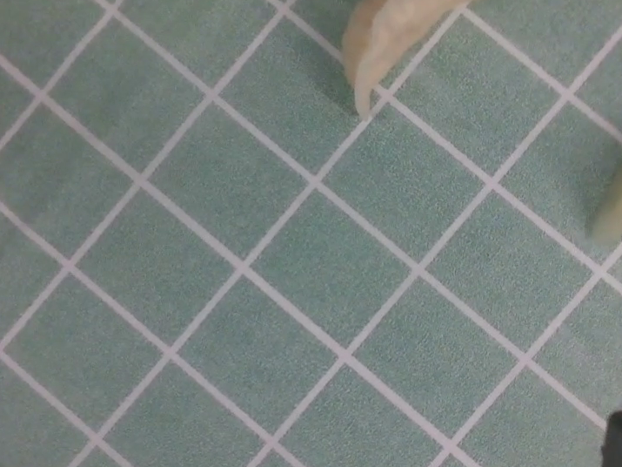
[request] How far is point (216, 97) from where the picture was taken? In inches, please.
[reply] 11.2 in or so.
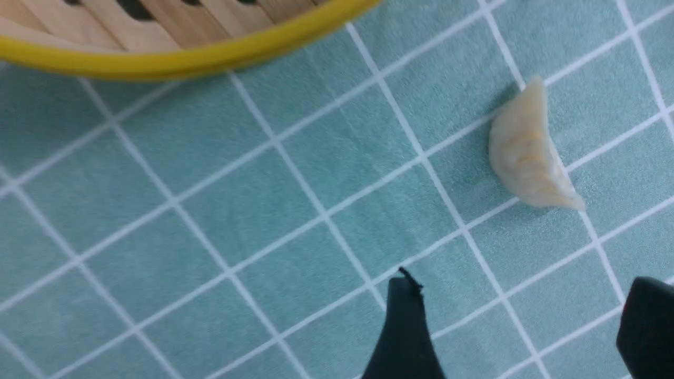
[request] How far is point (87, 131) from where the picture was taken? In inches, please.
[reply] 7.4 in or so.
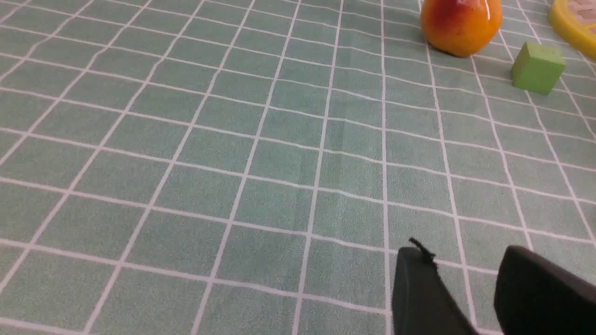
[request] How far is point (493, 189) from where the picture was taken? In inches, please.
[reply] 12.2 in or so.
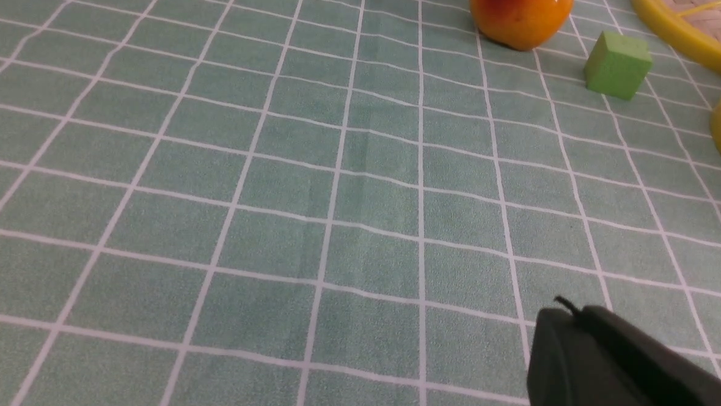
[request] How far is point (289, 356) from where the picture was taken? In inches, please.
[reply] 8.8 in or so.
